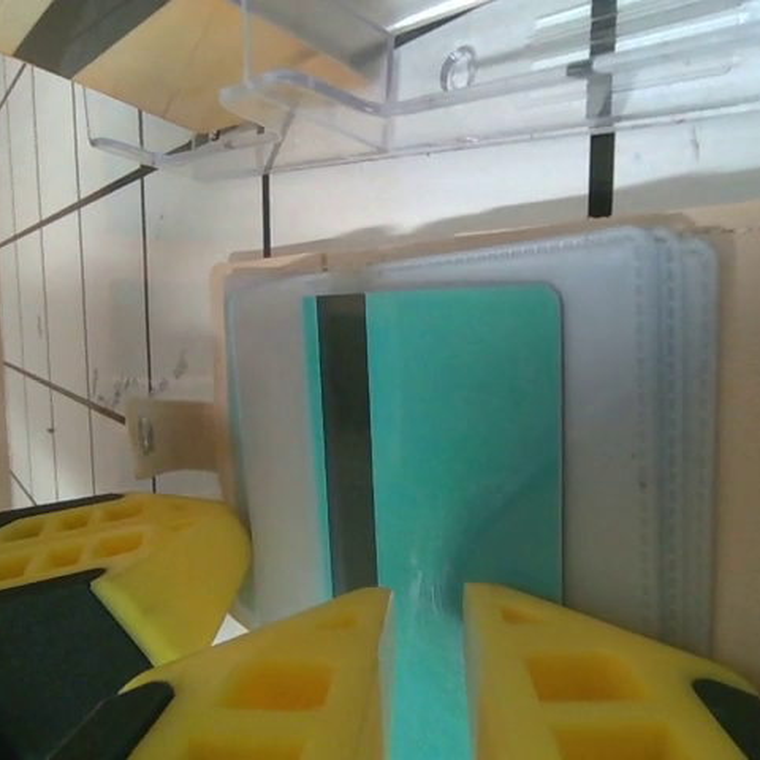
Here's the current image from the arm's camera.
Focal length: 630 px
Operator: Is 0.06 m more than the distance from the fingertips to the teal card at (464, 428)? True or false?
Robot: true
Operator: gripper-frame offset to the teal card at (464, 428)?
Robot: right by 0.005 m; up by 0.025 m; forward by 0.014 m
